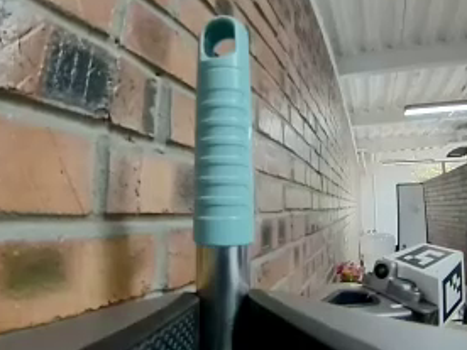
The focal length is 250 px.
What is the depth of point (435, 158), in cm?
400.4
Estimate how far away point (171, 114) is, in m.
0.209
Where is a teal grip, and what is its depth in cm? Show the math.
Location: (224, 97)
Edges: (197, 131), (251, 131)
Apparent span = 251 - 197 = 54 px
True span ≈ 2.2 cm
Distance from the camera = focal length · true span / apparent span = 250 · 2.2 / 54 = 10.2 cm
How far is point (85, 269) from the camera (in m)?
0.134
